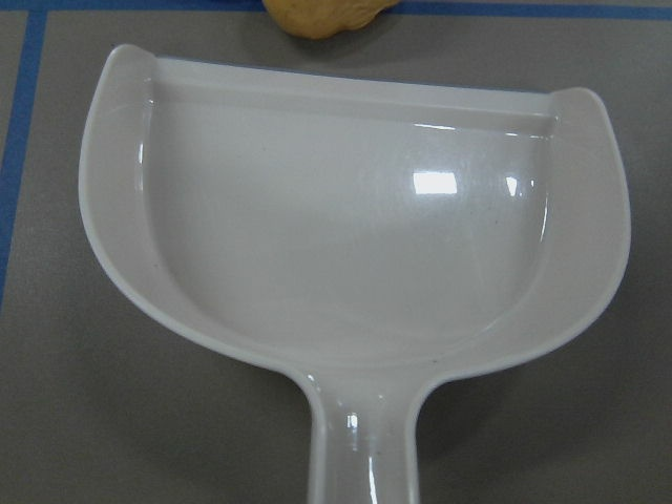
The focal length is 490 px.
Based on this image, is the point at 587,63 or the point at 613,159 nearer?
the point at 613,159

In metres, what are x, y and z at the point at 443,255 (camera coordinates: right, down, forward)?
(0.051, 0.000, 0.233)

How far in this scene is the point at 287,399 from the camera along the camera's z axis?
20.7 cm

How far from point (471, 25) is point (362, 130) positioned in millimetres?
101

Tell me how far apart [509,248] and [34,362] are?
0.219 m

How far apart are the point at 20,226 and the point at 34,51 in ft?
0.328

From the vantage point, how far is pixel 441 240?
23.6cm

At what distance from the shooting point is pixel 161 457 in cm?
19.6

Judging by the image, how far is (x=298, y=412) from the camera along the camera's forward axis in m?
0.206

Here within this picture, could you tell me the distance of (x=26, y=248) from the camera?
220 millimetres

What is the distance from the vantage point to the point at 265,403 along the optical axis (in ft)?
0.676

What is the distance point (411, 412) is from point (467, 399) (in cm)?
7.7

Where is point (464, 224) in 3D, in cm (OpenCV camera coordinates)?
(6.3, -1.5, 24.0)

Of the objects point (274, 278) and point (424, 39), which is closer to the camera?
point (274, 278)

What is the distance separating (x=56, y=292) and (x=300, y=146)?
13.1cm

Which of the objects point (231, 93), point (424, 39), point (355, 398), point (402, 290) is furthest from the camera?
point (424, 39)

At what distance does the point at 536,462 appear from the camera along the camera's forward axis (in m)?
0.207

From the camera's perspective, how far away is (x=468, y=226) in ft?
0.786

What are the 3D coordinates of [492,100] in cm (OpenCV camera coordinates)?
(8.4, -8.3, 26.3)

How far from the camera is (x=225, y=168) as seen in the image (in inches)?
9.43

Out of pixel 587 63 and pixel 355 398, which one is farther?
pixel 587 63

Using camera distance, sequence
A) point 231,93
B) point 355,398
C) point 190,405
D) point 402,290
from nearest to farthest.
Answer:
point 355,398, point 190,405, point 402,290, point 231,93

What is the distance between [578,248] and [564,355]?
0.049 metres
